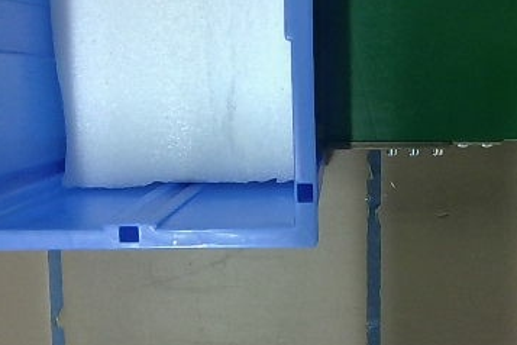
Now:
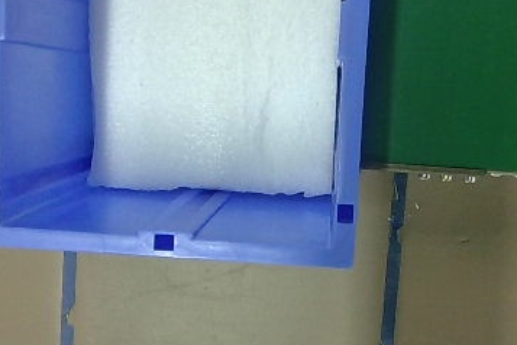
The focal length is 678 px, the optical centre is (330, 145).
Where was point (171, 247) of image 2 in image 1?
[136, 238]
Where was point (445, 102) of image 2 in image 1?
[405, 76]
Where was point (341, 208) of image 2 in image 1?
[300, 187]
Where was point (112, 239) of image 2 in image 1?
[78, 235]
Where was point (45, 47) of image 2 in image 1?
[5, 52]
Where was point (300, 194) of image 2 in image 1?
[273, 181]
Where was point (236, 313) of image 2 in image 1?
[222, 304]
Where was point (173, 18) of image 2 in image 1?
[132, 14]
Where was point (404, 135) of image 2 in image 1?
[368, 112]
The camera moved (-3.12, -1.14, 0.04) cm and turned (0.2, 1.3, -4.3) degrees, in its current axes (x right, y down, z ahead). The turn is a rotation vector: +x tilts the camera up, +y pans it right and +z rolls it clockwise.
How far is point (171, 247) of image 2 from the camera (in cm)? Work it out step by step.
In image 1: (136, 238)
Lens distortion: small
With the camera's turn undone = (136, 238) rotated by (-0.2, -1.3, 4.3) degrees = (113, 226)
Disparity in x = 113 - 171 = -58 px
Pixels from centre = 113 - 330 = -217 px
Depth = (focal length × move right - pixels from centre × move ahead) / disparity = (678 × (-3.12) - (-217) × 0.04) / (-58) = (-2115.36 - (-8.68)) / (-58) = -2106.68 / (-58) = 36.3 cm
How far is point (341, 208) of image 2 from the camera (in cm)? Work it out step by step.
In image 1: (300, 187)
Lens distortion: small
With the camera's turn undone = (300, 187) rotated by (-0.2, -1.3, 4.3) degrees = (281, 186)
Disparity in x = 281 - 341 = -60 px
Pixels from centre = 281 - 330 = -49 px
Depth = (focal length × move right - pixels from centre × move ahead) / disparity = (678 × (-3.12) - (-49) × 0.04) / (-60) = (-2115.36 - (-1.96)) / (-60) = -2113.4 / (-60) = 35.2 cm
